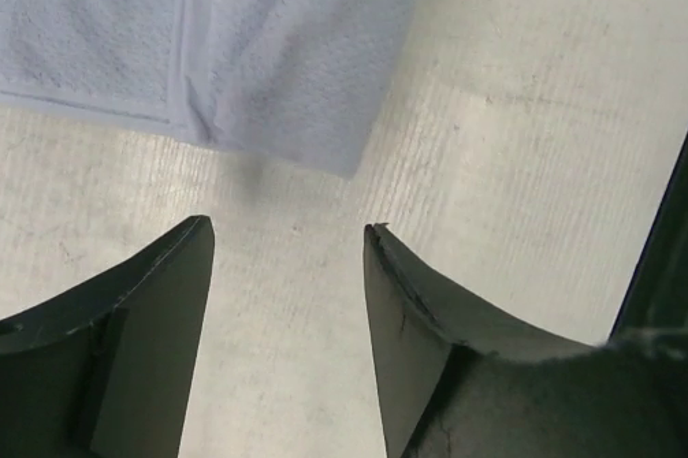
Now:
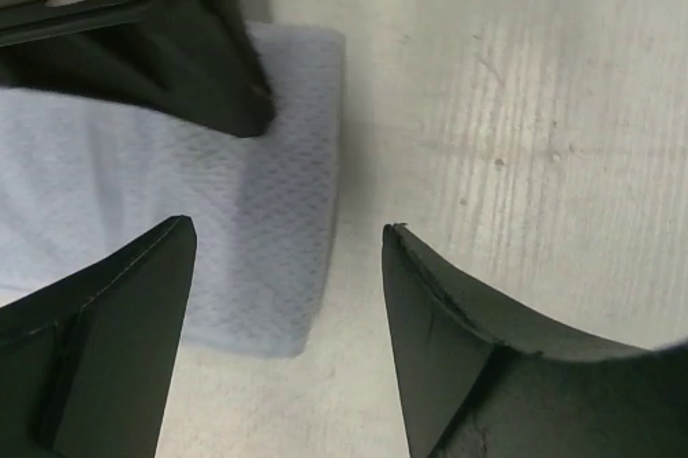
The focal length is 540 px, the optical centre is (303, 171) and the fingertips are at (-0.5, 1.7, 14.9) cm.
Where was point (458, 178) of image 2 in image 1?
[457, 107]
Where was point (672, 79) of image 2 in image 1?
[616, 58]
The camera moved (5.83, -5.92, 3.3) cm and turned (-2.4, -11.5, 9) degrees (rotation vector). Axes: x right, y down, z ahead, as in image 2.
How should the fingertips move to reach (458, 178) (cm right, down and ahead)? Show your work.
In image 1: (457, 107)
Lens distortion: small
With the camera's turn undone = (457, 107) rotated by (2.4, 11.5, -9) degrees = (569, 43)
Shift in y = 43 − 178 = -135 px
Pixels from centre = 43 − 171 = -128 px
Depth = (focal length × move down − pixels from centre × move ahead) / shift = (540 × (-5.92) − (-128) × 3.3) / (-135) = (-3196.8 − (-422.4)) / (-135) = -2774.4 / (-135) = 20.6 cm
Right of the camera = (x − centre x) × depth / focal length = (458 − 303) × 20.6 / 540 = 5.9 cm
Down from the camera = (y − centre y) × depth / focal length = (178 − 171) × 20.6 / 540 = 0.3 cm
Offset = (right, down, depth) − fingertips = (5.9, 0.3, 20.6) − (-0.5, 1.7, 14.9) = (6.4, -1.4, 5.7) cm
Between the fingers? no
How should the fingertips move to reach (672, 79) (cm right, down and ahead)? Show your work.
In image 1: (616, 58)
Lens distortion: small
With the camera's turn undone = (616, 58) rotated by (2.4, 11.5, -9) degrees = (759, -50)
Shift in y = -50 − 79 = -129 px
Pixels from centre = -50 − 171 = -221 px
Depth = (focal length × move down − pixels from centre × move ahead) / shift = (540 × (-5.92) − (-221) × 3.3) / (-129) = (-3196.8 − (-729.3)) / (-129) = -2467.5 / (-129) = 19.1 cm
Right of the camera ≈ 13.2 cm
Down from the camera ≈ -3.3 cm
Offset = (right, down, depth) − fingertips = (13.2, -3.3, 19.1) − (-0.5, 1.7, 14.9) = (13.7, -5.0, 4.2) cm
Between the fingers? no
